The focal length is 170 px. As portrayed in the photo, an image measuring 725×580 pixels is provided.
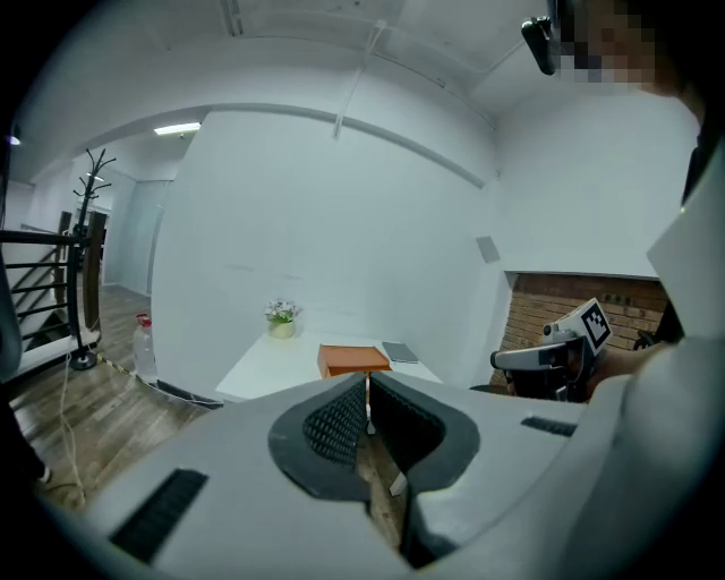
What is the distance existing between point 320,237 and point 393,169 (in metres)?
0.698

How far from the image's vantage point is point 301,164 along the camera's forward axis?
2.924 ft

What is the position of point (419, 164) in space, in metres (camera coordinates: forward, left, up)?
(1.070, -0.409, 0.919)

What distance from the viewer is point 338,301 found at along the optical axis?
3.345ft

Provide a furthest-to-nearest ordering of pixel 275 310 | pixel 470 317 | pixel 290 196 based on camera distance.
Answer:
pixel 470 317, pixel 290 196, pixel 275 310

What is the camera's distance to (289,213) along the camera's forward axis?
90.7cm

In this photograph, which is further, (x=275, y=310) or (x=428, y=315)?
(x=428, y=315)

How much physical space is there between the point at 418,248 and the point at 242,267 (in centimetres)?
111.1

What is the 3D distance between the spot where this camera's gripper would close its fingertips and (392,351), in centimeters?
86.4

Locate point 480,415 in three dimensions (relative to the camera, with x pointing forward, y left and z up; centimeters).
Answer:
(4.8, -4.3, -4.7)

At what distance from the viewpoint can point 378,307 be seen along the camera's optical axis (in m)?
1.083

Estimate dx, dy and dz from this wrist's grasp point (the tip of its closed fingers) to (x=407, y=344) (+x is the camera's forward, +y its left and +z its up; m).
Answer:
(1.047, -0.295, -0.343)

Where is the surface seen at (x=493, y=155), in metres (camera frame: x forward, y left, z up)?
(1.192, -1.275, 1.320)

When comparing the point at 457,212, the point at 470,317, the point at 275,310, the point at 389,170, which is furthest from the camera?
the point at 470,317

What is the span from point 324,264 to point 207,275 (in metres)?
0.732

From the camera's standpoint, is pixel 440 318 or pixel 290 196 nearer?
pixel 290 196

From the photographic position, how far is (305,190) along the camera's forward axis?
915mm

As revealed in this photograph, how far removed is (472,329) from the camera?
129.5 centimetres

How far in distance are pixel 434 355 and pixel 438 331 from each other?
0.640 ft

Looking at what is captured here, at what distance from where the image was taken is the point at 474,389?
3.279ft

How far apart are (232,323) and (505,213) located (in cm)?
221.8

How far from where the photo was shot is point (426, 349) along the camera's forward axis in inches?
47.32

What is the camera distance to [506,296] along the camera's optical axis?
118.6 cm

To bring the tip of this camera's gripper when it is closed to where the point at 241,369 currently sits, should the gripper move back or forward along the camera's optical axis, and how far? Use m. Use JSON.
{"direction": "forward", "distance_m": 0.353}

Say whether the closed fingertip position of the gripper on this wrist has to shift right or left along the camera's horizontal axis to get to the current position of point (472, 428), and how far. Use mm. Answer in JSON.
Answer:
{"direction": "right", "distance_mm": 28}

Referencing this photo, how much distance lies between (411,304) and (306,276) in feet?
2.305
